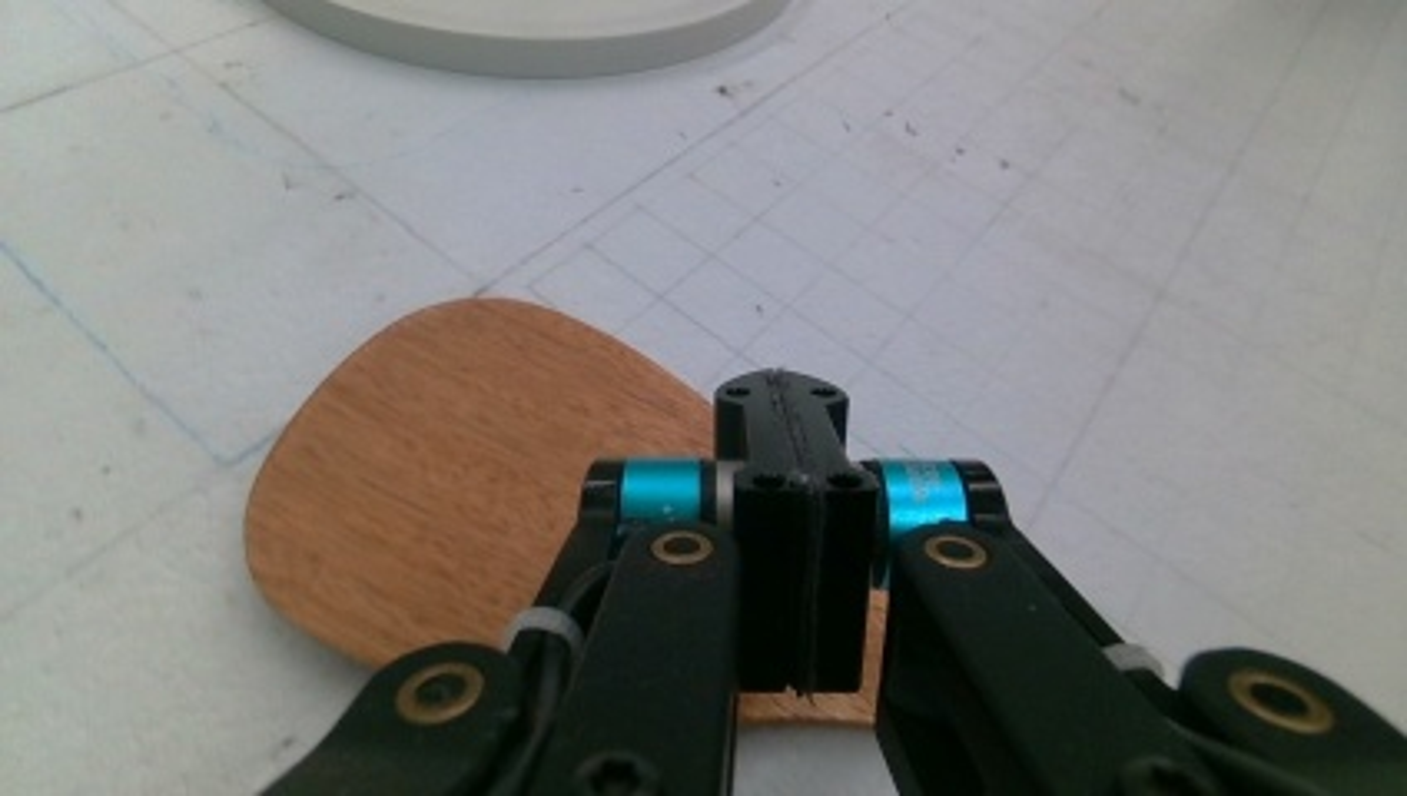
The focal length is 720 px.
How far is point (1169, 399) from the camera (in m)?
0.174
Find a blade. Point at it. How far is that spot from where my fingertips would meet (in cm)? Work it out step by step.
Where the fingertips would meet: pixel (765, 445), depth ≈ 11.4 cm
Blade: pixel (449, 482), depth ≈ 13.2 cm
Ahead = object depth - fingertip depth = 13.2 - 11.4 = 1.8 cm
Right of the fingertips ≈ -5.6 cm
Down from the fingertips ≈ 0.8 cm
Total distance = √(ahead² + right² + down²) = √(1.8² + (-5.6)² + 0.8²) = 5.9 cm
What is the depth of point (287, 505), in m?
0.125
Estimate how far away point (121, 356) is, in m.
0.145
